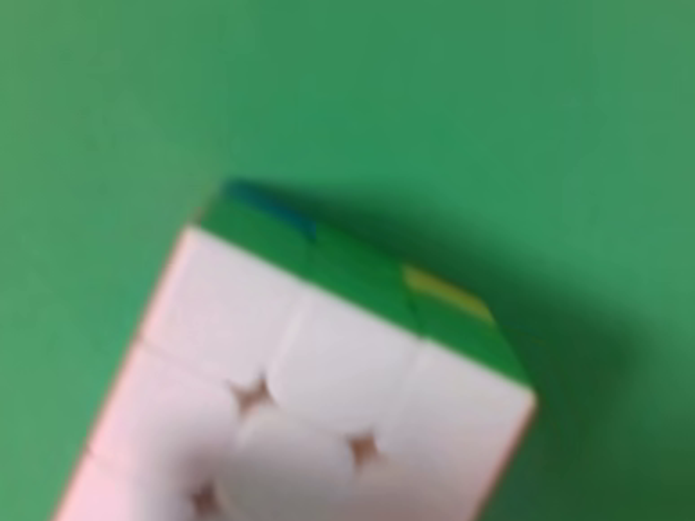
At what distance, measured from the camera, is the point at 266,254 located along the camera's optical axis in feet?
0.511

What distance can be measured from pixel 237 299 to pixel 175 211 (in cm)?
6.0

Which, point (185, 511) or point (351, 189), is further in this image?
point (351, 189)

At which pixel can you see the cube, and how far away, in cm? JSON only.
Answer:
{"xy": [291, 457], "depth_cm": 15.5}

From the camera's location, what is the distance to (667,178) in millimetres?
206

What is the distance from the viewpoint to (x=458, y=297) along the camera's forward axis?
0.200 metres

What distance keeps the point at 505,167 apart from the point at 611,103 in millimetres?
22

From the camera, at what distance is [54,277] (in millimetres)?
208

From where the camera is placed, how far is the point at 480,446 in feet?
0.508

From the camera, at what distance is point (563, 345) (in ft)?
0.691

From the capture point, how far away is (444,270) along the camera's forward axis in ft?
0.682

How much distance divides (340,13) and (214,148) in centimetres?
3.4

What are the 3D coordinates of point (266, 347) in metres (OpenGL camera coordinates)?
(-0.011, -0.012, -0.152)

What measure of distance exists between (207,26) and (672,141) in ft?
0.291

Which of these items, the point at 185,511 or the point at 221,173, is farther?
the point at 221,173

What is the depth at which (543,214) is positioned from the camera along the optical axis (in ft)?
0.678

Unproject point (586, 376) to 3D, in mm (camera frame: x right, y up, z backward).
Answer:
(46, -23, -212)
